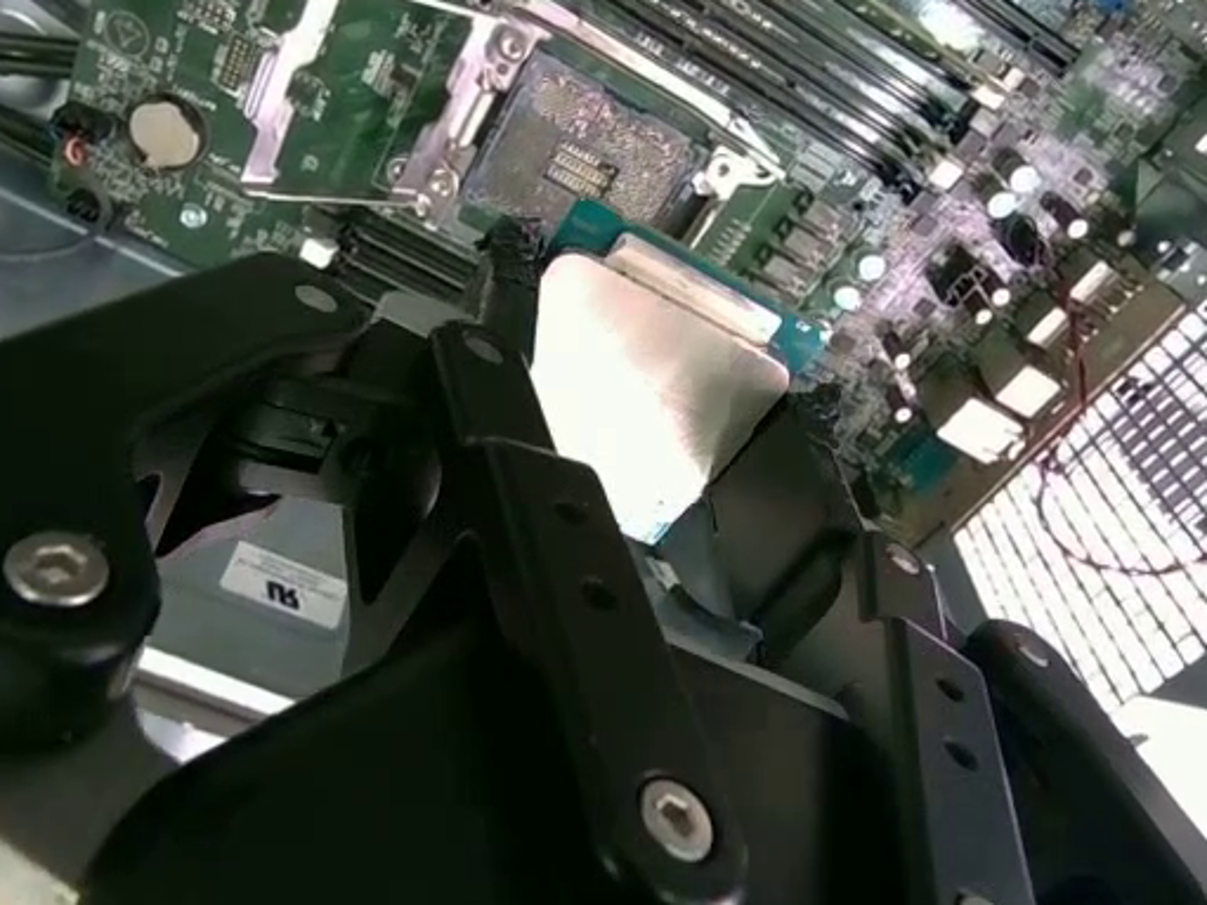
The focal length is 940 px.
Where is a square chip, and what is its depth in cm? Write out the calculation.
Pixel: (570, 142)
Edges: (497, 124), (674, 213)
Span in pixels = sqrt((674 - 497)**2 + (213 - 124)**2) = 198 px
Actual span ~ 5.9 cm
Depth = focal length * actual span / span in pixels = 940 * 5.9 / 198 = 28.0 cm
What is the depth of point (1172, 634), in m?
0.223
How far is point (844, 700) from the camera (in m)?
0.096
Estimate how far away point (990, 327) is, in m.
0.308
